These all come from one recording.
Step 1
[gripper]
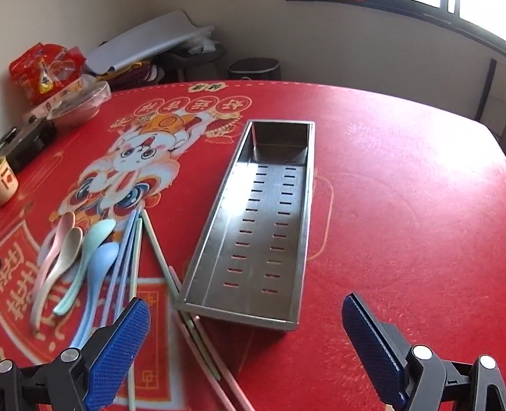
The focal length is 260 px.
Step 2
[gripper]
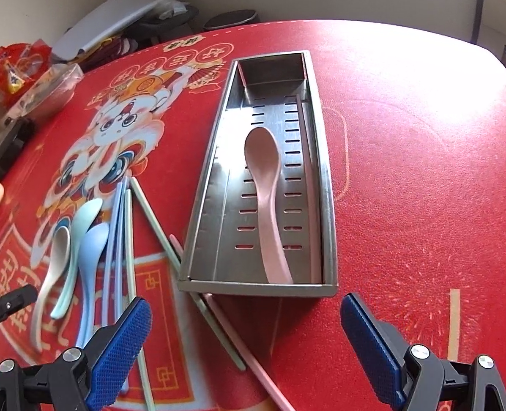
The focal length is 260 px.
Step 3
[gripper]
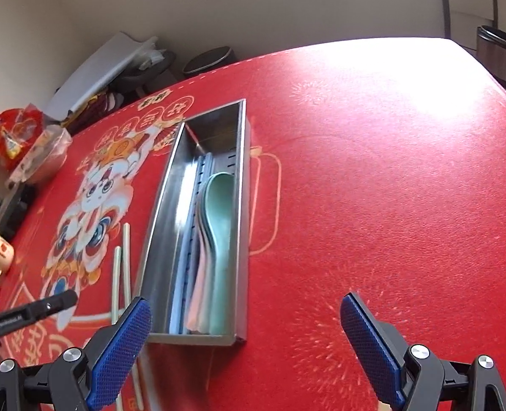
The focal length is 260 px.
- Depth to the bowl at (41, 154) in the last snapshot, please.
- 57.1 cm
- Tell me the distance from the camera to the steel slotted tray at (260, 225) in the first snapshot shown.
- 28.7 cm
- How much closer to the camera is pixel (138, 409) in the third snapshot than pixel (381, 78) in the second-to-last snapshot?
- 12.3 cm
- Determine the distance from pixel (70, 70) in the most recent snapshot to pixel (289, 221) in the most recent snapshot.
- 138.6 cm
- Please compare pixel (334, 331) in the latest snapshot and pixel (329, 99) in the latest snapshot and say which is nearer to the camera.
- pixel (334, 331) in the latest snapshot
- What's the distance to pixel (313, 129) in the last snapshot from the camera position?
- 30.1 cm
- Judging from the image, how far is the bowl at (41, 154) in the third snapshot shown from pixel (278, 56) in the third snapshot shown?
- 68.8 cm
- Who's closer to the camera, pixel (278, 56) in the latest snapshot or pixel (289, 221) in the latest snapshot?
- pixel (289, 221) in the latest snapshot
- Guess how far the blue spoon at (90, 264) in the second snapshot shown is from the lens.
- 20.8 cm
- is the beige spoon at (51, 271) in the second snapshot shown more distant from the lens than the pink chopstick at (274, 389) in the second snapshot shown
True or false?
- true
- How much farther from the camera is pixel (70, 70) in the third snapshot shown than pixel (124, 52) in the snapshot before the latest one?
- 19.5 cm
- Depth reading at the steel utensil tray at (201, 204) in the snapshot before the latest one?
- 18.2 cm
